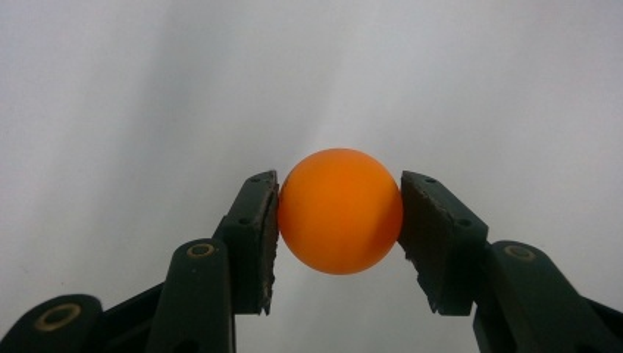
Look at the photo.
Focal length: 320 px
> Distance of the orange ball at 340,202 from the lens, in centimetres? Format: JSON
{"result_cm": 8.1}
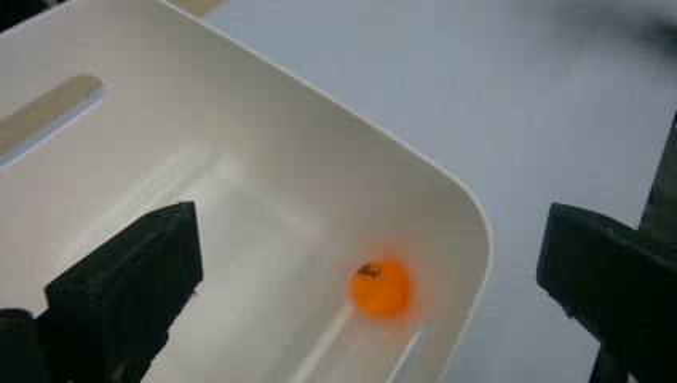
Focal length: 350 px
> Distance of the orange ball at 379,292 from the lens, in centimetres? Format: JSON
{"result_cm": 25.4}
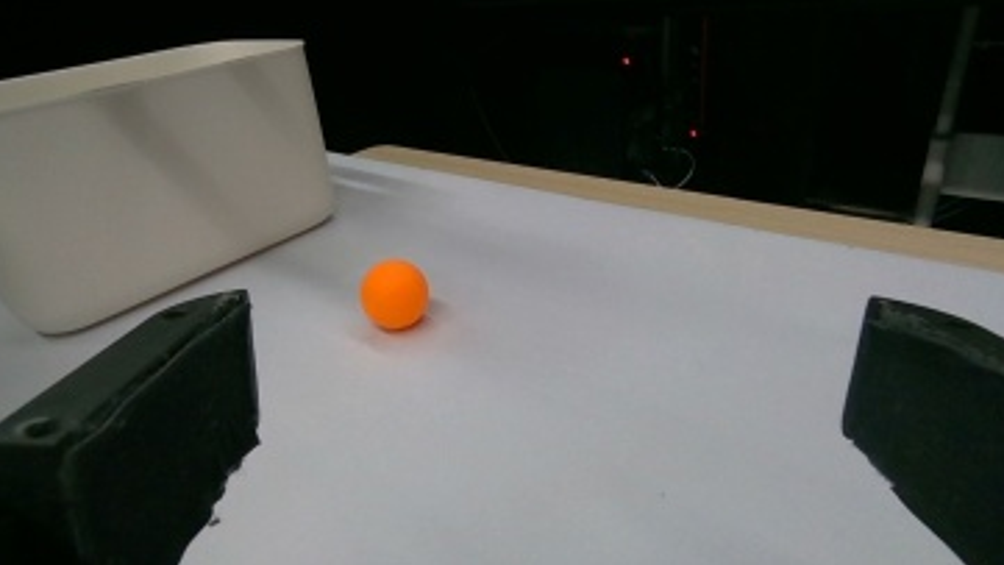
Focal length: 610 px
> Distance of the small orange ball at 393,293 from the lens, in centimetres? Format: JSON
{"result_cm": 33.8}
